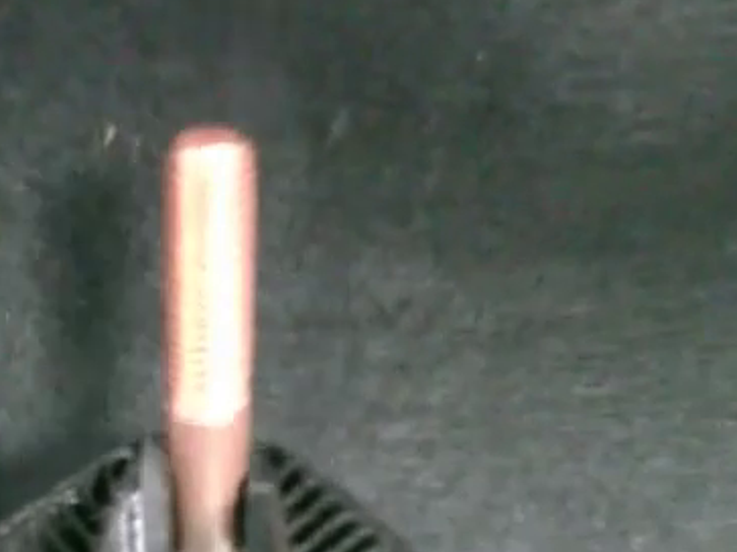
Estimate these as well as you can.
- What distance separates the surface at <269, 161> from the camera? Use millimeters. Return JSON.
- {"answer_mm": 122}
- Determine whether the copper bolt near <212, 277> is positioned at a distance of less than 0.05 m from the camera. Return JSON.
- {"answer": false}
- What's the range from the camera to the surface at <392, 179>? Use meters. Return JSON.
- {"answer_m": 0.128}
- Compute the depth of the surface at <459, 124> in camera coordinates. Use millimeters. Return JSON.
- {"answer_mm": 127}
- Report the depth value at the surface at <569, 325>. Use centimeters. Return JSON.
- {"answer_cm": 14.4}
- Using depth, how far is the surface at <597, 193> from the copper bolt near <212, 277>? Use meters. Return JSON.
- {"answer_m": 0.060}
